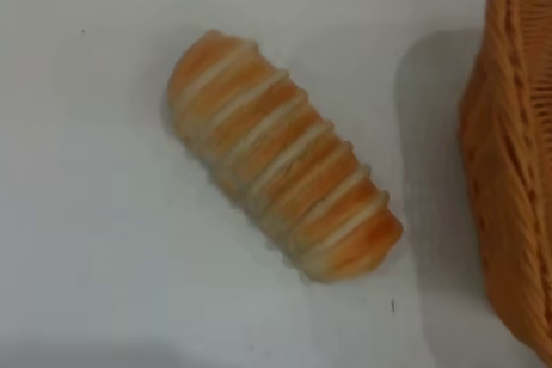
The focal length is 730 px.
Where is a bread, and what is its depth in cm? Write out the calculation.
Position in the image: (278, 153)
Endpoints: (186, 51), (373, 268)
Span in the image = √((373 - 186)² + (268 - 51)²) = 286 px
Actual span ≈ 14.3 cm
Distance from the camera = focal length × actual span / span in the image = 730 × 14.3 / 286 = 36.5 cm
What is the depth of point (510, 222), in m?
0.33
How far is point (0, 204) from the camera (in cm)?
36.6
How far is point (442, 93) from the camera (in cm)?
42.4
